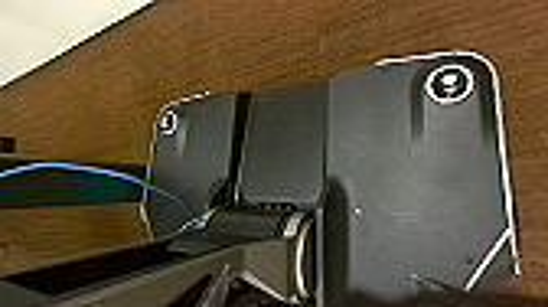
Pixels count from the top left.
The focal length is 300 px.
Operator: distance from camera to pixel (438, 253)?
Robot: 37.7cm
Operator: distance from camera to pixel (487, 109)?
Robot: 37.9cm
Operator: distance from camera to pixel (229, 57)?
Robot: 89.3cm
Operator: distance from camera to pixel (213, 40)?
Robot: 92.2cm
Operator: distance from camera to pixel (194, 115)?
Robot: 63.2cm
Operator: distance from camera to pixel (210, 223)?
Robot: 44.2cm
